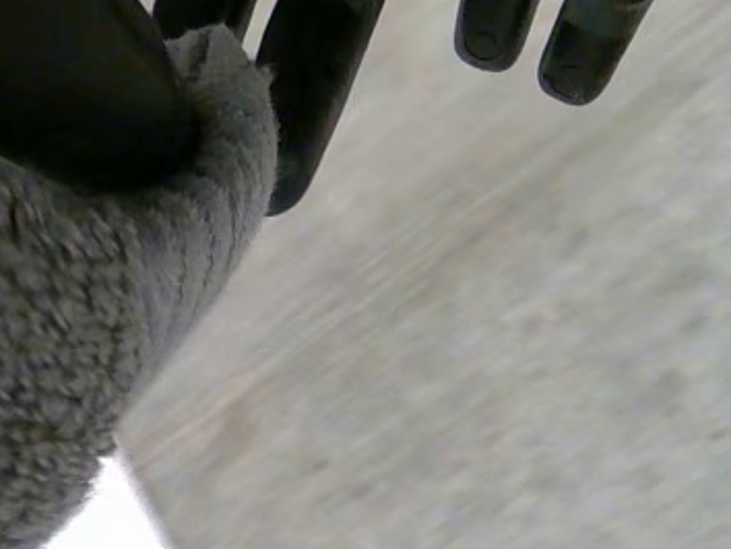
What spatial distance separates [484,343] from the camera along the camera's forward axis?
2.170 ft

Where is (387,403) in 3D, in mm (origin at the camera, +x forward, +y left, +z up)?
(668, -16, -105)

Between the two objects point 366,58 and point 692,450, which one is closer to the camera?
point 692,450

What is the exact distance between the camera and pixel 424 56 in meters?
0.744

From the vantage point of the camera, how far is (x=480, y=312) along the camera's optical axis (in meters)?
0.669

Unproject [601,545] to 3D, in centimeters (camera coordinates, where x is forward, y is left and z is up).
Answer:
(60.3, -16.6, -19.3)

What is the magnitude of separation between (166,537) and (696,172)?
52.0 centimetres

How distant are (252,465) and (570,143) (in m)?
0.373

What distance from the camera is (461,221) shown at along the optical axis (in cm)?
69.4

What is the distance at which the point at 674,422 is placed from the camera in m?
0.613

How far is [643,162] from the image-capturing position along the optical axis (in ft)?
2.196

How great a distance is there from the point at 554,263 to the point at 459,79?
0.186 m

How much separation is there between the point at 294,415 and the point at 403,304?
13.1 cm

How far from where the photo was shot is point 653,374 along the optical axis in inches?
24.61

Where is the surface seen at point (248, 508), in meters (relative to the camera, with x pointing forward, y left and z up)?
(0.672, 0.098, -0.196)

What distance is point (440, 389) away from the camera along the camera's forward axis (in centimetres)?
66.0

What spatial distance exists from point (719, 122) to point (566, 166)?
4.51 inches

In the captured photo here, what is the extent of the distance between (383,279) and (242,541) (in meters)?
0.248

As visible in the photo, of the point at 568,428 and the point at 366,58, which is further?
the point at 366,58

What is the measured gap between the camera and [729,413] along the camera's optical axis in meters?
0.606
